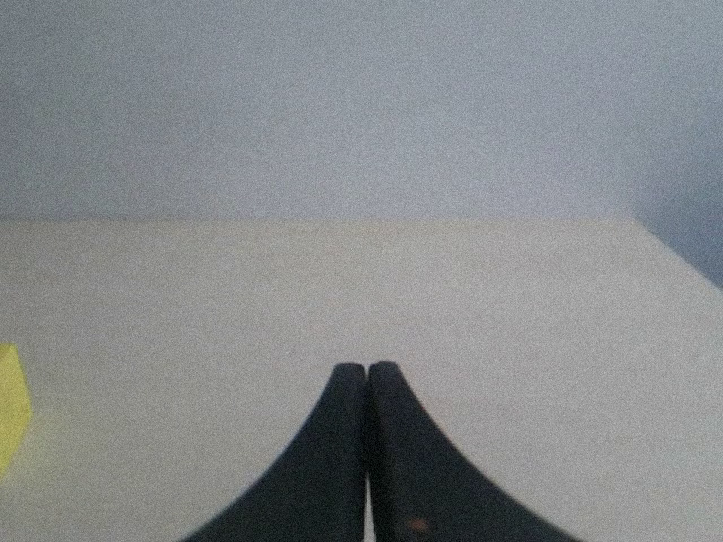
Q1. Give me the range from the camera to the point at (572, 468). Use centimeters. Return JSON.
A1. {"result_cm": 36.0}

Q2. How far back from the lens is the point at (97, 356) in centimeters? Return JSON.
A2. {"result_cm": 44.6}

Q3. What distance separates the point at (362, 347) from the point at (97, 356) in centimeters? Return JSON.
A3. {"result_cm": 21.1}

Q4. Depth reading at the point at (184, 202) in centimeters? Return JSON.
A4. {"result_cm": 67.5}

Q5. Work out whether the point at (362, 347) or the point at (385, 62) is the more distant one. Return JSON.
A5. {"result": "point at (385, 62)"}

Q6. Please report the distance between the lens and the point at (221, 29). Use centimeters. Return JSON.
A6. {"result_cm": 59.0}

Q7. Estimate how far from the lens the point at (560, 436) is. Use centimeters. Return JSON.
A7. {"result_cm": 38.3}

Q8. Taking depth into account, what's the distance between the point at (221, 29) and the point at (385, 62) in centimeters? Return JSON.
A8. {"result_cm": 17.6}

